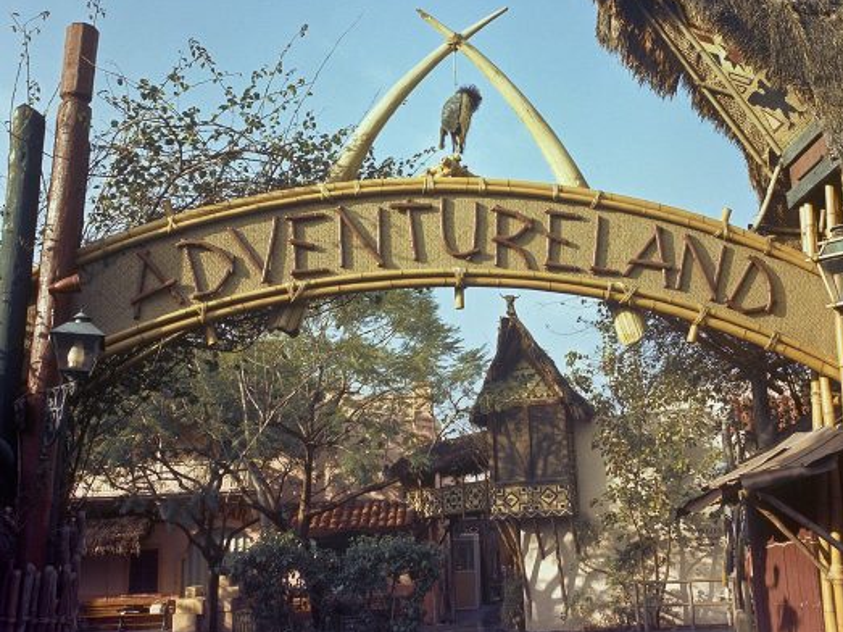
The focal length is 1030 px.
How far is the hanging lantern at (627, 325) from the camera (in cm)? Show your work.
Edges: (626, 308), (626, 347)
Real size ≈ 31.3 cm
Size in pixels = 347 − 308 = 39 px
Distance = focal length × real size / size in pixels = 1030 × 31.3 / 39 = 826.6 cm
